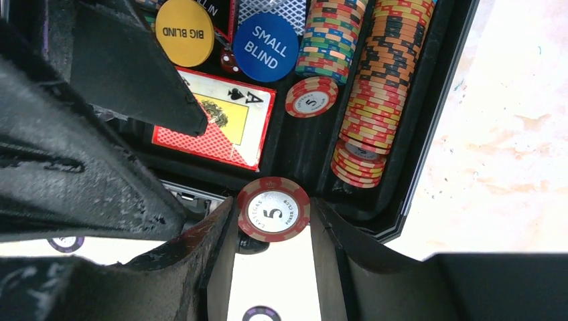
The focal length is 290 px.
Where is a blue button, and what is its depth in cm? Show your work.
Location: (265, 43)
Opposite edges: (233, 47), (298, 47)
Apparent size = 298 - 233 = 65 px
Physical size: about 4.8 cm
Depth = focal length * physical size / apparent size = 290 * 4.8 / 65 = 21.4 cm
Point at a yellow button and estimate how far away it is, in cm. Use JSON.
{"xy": [184, 25], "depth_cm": 21.1}
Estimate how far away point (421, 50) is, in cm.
20.4
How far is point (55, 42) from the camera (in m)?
0.123
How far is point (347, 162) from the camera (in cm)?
21.2
